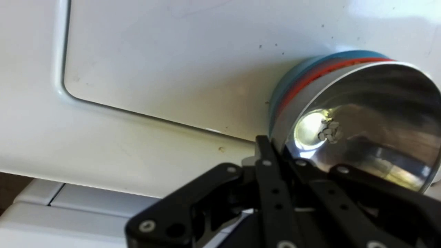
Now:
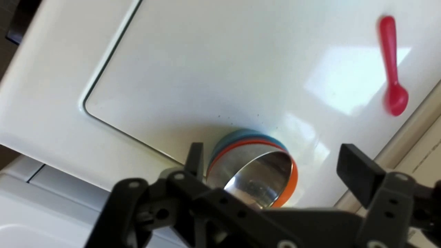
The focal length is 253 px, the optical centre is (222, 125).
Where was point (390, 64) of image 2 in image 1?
out of view
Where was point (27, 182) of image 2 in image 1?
[48, 205]
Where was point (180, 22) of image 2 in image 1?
out of view
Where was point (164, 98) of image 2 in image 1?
[169, 42]
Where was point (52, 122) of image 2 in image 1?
[33, 122]
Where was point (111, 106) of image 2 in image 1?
[99, 78]
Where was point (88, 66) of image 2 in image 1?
[43, 26]
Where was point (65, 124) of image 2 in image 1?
[49, 121]
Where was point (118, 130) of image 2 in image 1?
[122, 110]
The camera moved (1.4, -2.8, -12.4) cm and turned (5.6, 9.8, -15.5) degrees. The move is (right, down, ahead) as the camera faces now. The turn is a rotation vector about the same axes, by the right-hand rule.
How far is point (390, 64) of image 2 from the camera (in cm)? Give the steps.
Same point in image 1: out of view, so can't triangulate
Depth ≈ 36.9 cm
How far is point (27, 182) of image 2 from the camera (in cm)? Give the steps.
Same point in image 1: (48, 205)
Lens distortion: small
Without the rotation = (48, 205) rotated by (-5.6, -9.8, 15.5) degrees = (-55, 182)
Shift in x = -55 − 27 = -82 px
Pixels from centre = -55 − 222 = -277 px
Depth = (focal length × move right − pixels from centre × move ahead) / shift = (253 × 1.4 − (-277) × (-12.4)) / (-82) = (354.2 − 3434.8) / (-82) = -3080.6 / (-82) = 37.6 cm
